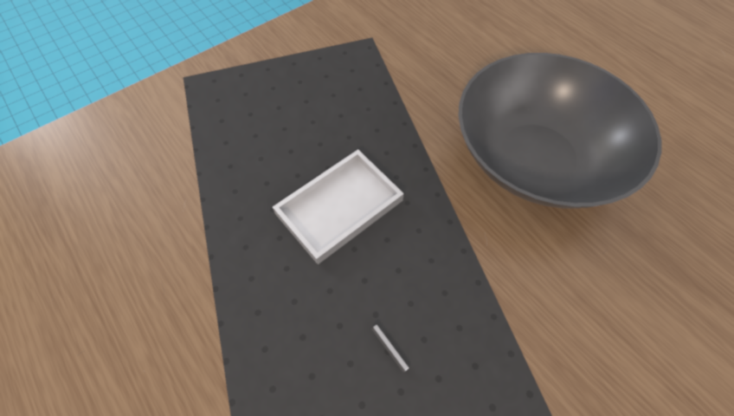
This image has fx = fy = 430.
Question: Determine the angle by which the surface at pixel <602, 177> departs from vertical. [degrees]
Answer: 47

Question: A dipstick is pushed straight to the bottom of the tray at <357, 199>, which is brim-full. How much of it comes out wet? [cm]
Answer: 0.8

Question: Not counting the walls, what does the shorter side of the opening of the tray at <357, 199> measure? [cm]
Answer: 5.4

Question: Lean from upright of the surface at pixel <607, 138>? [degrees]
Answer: 46

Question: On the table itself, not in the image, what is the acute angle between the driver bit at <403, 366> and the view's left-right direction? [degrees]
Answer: 54

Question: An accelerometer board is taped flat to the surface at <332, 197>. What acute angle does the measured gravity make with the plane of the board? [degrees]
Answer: 90

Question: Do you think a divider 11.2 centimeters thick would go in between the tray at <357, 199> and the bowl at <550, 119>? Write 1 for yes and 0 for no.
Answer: 0

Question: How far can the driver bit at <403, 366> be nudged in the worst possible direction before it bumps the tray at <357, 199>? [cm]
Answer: 6.8

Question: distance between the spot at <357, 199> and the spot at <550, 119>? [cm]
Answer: 20.7

